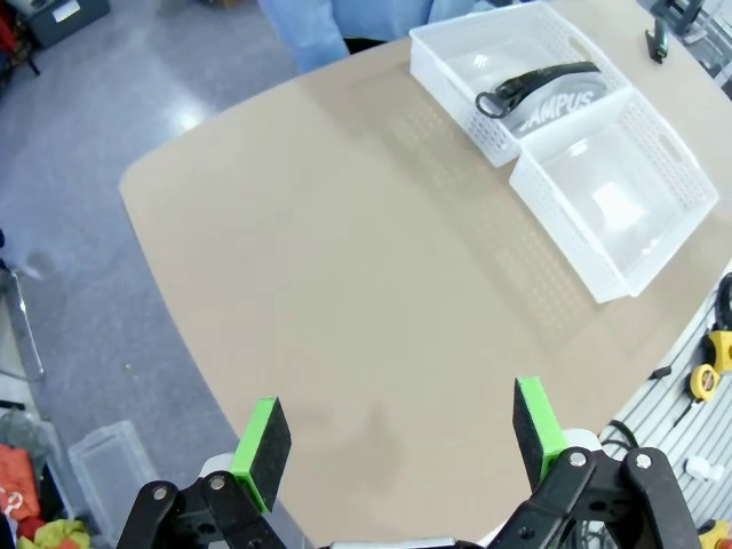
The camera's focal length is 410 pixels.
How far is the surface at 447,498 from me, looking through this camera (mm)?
384 mm.
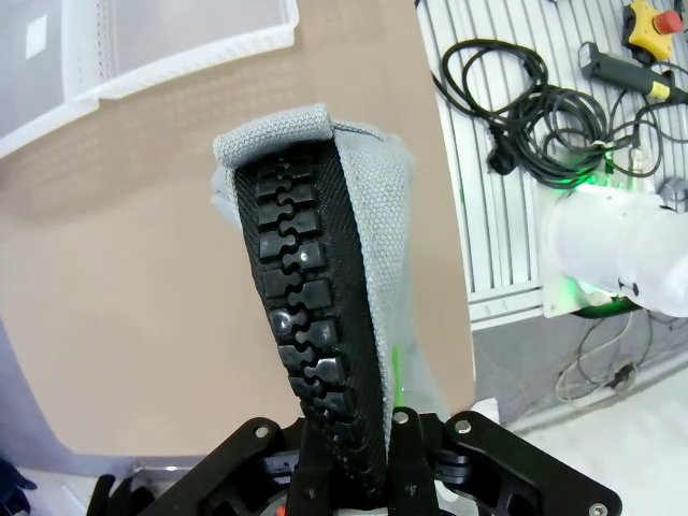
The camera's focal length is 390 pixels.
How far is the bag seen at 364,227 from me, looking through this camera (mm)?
84 mm.
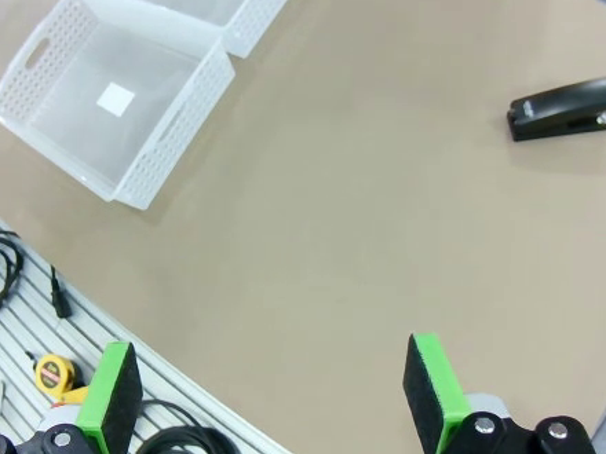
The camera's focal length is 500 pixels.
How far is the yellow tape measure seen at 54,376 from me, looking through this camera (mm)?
621 mm.
